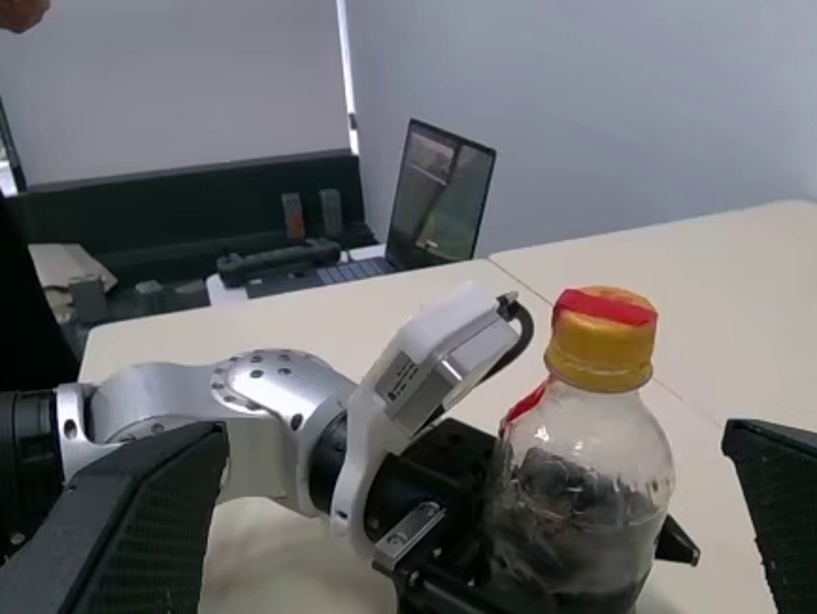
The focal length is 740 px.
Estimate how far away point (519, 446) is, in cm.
24.1
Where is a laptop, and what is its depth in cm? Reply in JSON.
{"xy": [446, 170], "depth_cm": 94.2}
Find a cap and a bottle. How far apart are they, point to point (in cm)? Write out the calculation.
Cap: pixel (602, 346), depth ≈ 21.4 cm
Bottle: pixel (582, 486), depth ≈ 22.9 cm
Gap across the image ≈ 4.3 cm
Depth gap = 22.9 − 21.4 = 1.5 cm
Total distance = √(gap across the image² + depth gap²) = √(4.3² + 1.5²) = 4.6 cm
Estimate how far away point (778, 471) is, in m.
0.090
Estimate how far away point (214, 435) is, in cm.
9.8
